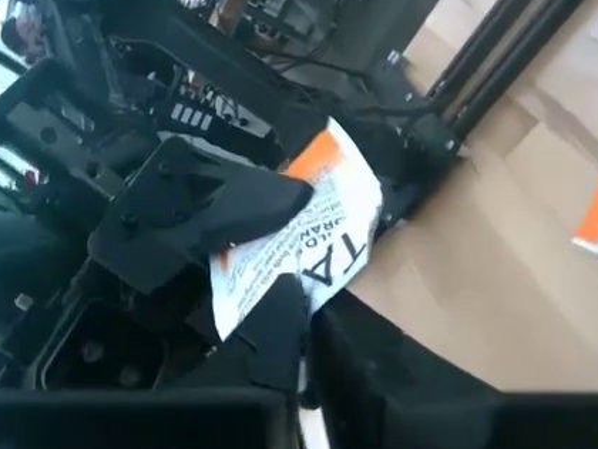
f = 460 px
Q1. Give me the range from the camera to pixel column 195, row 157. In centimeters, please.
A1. 18.0 centimeters.

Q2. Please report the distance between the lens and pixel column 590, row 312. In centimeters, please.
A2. 36.5 centimeters.

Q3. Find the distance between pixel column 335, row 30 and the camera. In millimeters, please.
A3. 2772 millimeters.

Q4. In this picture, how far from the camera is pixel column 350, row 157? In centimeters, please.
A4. 12.8 centimeters.

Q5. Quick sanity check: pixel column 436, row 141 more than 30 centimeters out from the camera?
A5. Yes.

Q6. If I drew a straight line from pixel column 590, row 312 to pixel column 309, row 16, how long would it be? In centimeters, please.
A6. 263.2 centimeters.

